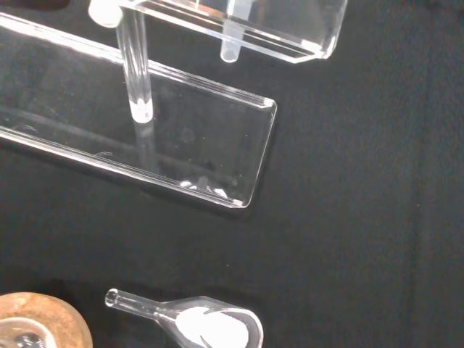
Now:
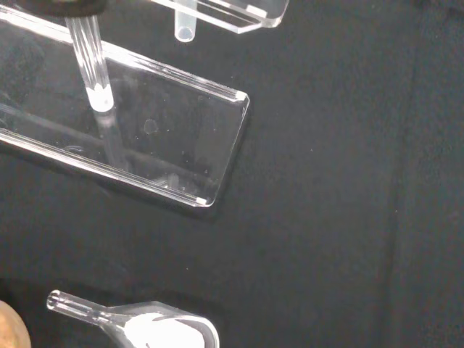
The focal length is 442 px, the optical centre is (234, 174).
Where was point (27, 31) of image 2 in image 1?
[68, 49]
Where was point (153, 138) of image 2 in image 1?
[190, 145]
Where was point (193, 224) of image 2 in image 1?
[231, 224]
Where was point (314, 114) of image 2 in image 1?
[337, 116]
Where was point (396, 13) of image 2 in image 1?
[410, 16]
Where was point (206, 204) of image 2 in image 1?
[243, 205]
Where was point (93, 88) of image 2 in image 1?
[135, 102]
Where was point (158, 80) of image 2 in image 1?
[192, 91]
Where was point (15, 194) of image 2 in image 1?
[69, 202]
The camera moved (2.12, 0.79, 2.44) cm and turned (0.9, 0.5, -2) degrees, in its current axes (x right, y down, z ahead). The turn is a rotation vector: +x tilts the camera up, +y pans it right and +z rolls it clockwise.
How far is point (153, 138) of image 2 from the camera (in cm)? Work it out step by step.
In image 1: (190, 145)
Lens distortion: small
With the camera's turn undone = (190, 145) rotated by (-0.9, -0.5, 2) degrees = (187, 150)
Parallax in x = 187 − 153 = 34 px
Pixels from centre = 187 − 234 = -47 px
Depth = (focal length × move right − pixels from centre × move ahead) ÷ parallax = (442 × 2.12 − (-47) × 2.44) ÷ 34 = (937.04 − (-114.68)) ÷ 34 = 1051.72 ÷ 34 = 30.9 cm
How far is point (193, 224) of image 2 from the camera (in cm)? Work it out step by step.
In image 1: (231, 224)
Lens distortion: small
With the camera's turn undone = (231, 224) rotated by (-0.9, -0.5, 2) degrees = (225, 231)
Parallax in x = 225 − 193 = 32 px
Pixels from centre = 225 − 234 = -9 px
Depth = (focal length × move right − pixels from centre × move ahead) ÷ parallax = (442 × 2.12 − (-9) × 2.44) ÷ 32 = (937.04 − (-21.96)) ÷ 32 = 959 ÷ 32 = 30.0 cm
